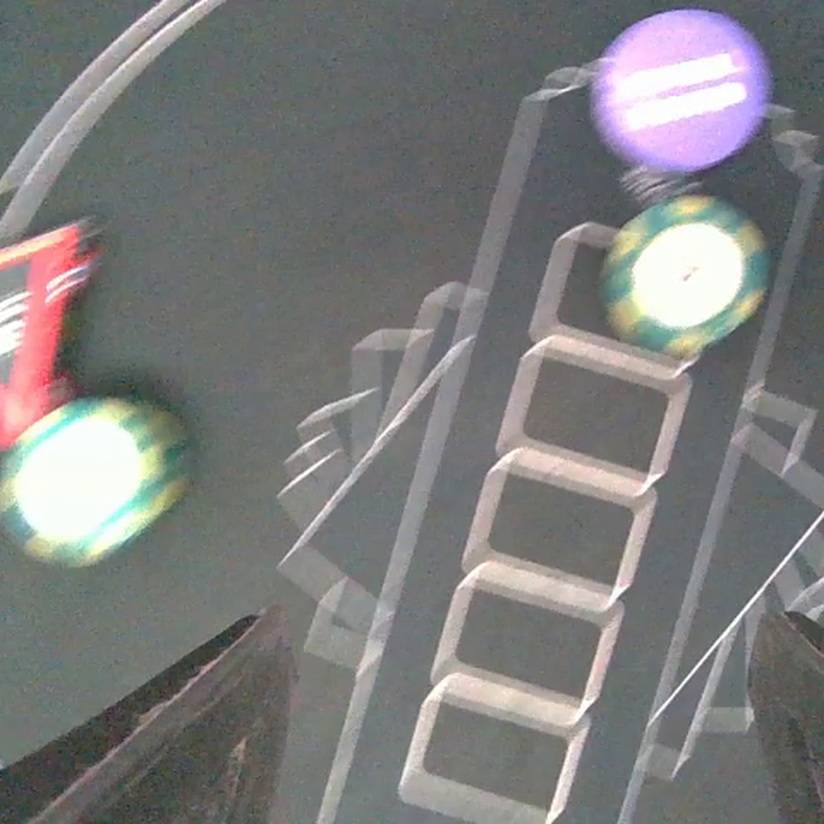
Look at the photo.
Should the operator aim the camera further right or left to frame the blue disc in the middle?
Right.
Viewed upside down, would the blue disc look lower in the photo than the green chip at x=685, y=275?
Yes.
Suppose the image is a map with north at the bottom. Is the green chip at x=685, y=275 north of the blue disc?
Yes.
